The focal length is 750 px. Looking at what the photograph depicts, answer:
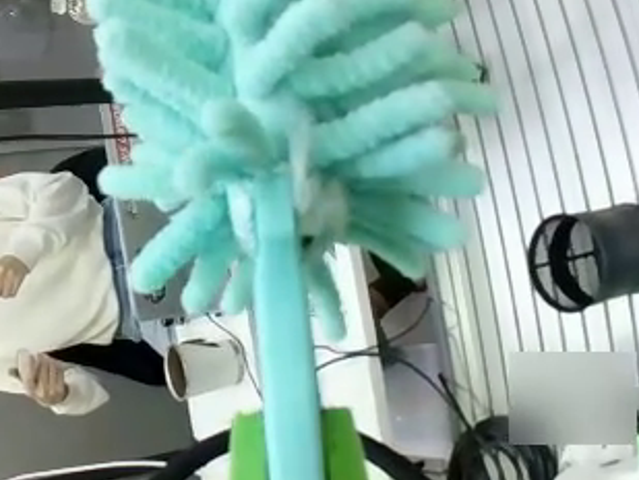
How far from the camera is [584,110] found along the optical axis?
56.6 cm

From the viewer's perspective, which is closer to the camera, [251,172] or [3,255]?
[251,172]

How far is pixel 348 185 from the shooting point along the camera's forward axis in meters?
0.15

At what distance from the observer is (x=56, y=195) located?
1405mm

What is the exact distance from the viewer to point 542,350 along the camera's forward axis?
616 mm

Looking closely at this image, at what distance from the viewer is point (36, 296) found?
4.451 feet

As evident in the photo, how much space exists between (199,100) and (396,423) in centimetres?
69.5

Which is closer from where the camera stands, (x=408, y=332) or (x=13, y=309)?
(x=408, y=332)

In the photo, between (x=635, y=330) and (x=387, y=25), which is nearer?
(x=387, y=25)

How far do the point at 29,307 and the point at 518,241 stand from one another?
1022 mm

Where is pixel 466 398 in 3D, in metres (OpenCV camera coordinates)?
(0.143, 0.149, 0.701)

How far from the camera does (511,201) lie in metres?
0.64

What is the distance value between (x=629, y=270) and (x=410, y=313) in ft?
1.06

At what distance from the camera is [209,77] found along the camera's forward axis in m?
0.14

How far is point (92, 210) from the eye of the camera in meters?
1.43

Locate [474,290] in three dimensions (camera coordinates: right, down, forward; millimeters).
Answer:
(146, 47, 693)

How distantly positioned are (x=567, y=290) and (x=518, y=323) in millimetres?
141

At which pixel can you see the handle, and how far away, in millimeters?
(282, 336), 128 millimeters
